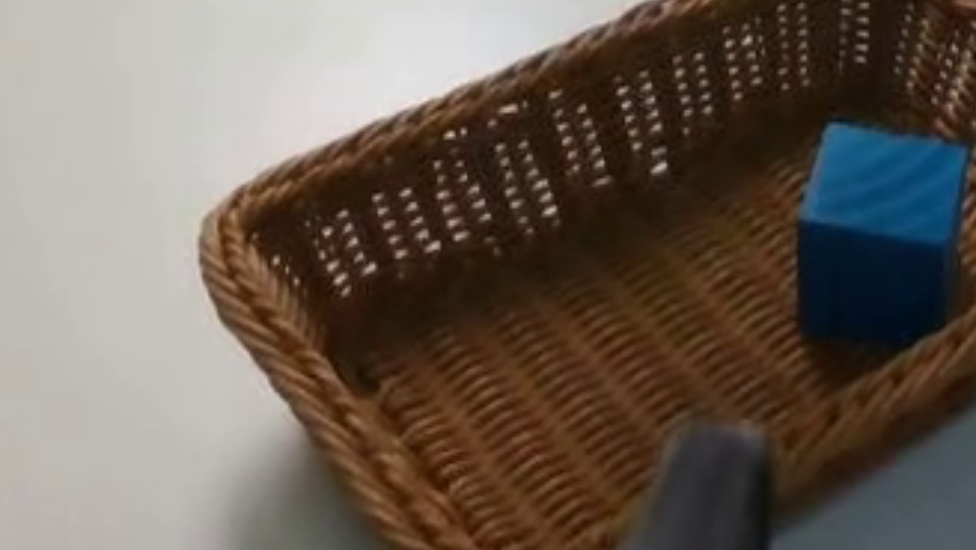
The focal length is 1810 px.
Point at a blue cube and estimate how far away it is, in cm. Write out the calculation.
Location: (882, 215)
Endpoints: (869, 344), (888, 133)
Size in pixels = sqrt((888 - 869)^2 + (344 - 133)^2) = 212 px
True size: about 7.1 cm
Distance = focal length * true size / size in pixels = 1810 * 7.1 / 212 = 60.6 cm
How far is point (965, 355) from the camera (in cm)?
53.8
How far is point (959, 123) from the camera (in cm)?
69.1
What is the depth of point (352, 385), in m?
0.597
